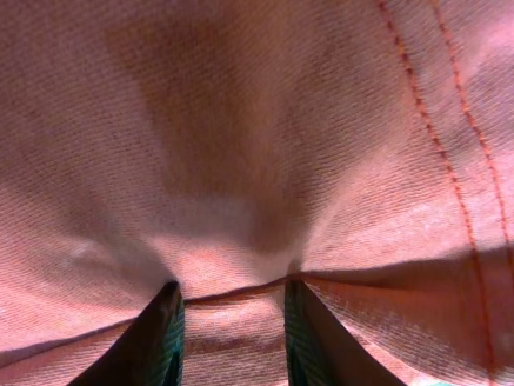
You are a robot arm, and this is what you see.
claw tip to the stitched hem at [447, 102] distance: 6.7 centimeters
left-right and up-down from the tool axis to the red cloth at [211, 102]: 0.3 centimeters to the left; 5.4 centimeters up
